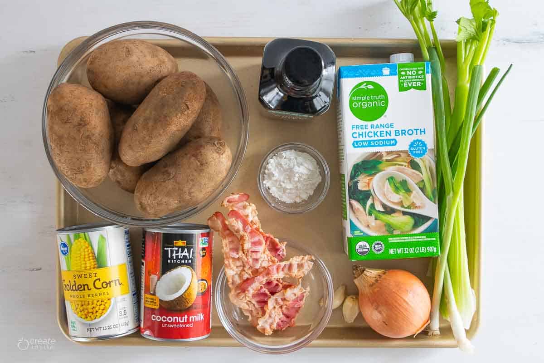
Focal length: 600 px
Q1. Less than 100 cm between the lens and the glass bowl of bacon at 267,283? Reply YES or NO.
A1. YES

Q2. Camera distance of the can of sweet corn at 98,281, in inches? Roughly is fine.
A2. roughly 23 in

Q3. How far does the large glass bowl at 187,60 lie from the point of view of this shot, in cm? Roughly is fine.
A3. roughly 62 cm

